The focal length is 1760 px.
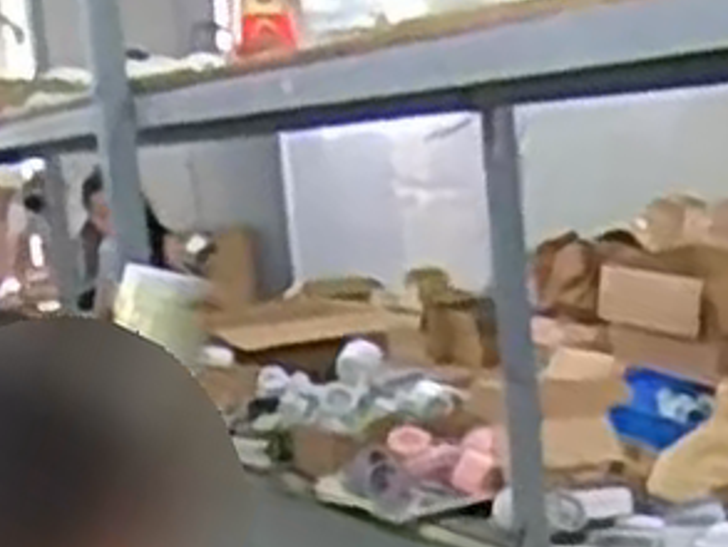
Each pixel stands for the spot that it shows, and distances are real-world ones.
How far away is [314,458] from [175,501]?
1.85m

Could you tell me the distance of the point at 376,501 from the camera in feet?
7.93

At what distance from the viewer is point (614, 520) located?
6.843ft

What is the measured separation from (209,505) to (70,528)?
0.07m

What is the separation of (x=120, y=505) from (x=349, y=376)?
2.02 metres

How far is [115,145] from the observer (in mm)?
1805

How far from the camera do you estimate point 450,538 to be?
227.7cm

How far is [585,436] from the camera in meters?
2.52

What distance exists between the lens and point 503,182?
79.84 inches

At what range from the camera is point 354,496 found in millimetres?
2458

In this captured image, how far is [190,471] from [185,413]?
0.98 inches

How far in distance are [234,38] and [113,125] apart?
23.8 cm

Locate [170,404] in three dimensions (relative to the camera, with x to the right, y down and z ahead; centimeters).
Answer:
(-8.2, 5.5, 74.5)

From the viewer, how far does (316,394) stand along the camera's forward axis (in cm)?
270.4

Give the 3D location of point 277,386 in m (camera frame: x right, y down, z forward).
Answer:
(-0.146, 0.190, 2.944)

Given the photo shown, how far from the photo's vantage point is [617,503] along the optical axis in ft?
7.12

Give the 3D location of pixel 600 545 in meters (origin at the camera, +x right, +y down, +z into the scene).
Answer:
(0.275, 0.317, 2.037)

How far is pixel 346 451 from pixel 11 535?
5.959ft
